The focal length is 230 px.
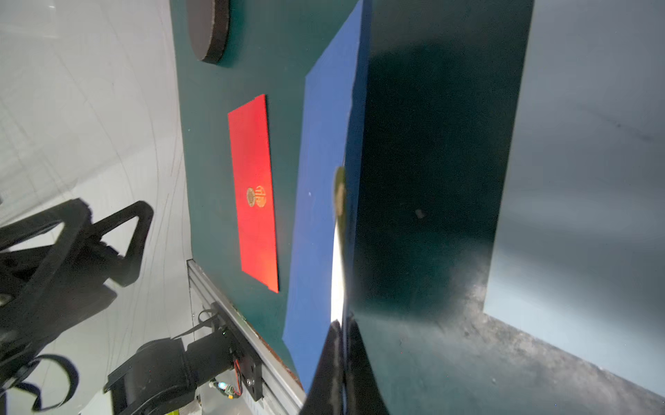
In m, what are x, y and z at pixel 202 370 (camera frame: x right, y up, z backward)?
(-0.205, -0.236, -0.351)

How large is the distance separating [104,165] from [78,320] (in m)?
0.43

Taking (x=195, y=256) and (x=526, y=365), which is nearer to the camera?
(x=526, y=365)

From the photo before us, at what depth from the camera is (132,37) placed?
0.46 metres

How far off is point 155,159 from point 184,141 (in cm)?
8.2

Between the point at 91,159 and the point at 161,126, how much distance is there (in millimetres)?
135

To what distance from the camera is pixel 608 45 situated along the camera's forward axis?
85 millimetres

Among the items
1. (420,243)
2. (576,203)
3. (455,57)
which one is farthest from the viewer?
(420,243)

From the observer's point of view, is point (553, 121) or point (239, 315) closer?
point (553, 121)

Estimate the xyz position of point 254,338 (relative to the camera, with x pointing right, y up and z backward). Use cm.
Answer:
(-12.2, -18.5, -34.2)

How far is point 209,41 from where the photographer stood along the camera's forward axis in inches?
12.09

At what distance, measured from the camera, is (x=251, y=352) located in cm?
34.1

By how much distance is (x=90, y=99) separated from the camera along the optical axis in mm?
439

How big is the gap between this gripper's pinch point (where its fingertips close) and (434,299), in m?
0.08

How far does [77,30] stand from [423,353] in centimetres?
69.3

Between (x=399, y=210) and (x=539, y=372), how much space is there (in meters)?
0.10

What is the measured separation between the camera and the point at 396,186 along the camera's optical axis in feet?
0.50

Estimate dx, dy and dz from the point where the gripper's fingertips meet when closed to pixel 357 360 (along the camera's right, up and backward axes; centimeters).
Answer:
(0.6, 0.4, 2.1)

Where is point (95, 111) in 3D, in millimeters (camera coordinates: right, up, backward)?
(-466, 166, -445)

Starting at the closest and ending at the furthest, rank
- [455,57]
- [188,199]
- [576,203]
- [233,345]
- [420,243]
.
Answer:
[576,203]
[455,57]
[420,243]
[233,345]
[188,199]

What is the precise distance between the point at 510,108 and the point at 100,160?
2.162 ft

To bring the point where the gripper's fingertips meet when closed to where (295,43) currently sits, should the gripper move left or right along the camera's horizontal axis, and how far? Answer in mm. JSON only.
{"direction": "left", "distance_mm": 39}

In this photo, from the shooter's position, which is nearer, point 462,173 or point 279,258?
point 462,173

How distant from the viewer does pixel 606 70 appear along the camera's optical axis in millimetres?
86

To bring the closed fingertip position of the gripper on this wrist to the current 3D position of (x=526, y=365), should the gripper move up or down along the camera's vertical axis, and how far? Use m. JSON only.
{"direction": "down", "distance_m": 0.023}

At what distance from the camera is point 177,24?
0.47 meters

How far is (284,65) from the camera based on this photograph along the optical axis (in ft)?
0.74
